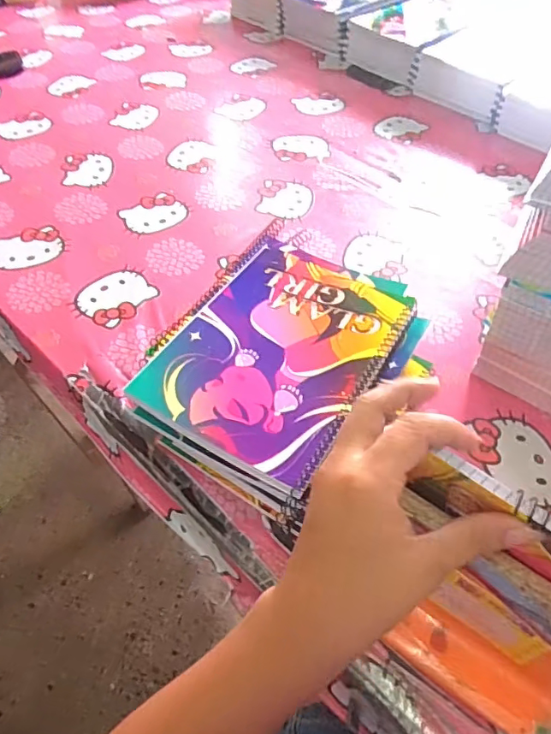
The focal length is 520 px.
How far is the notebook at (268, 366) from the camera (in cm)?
40.6
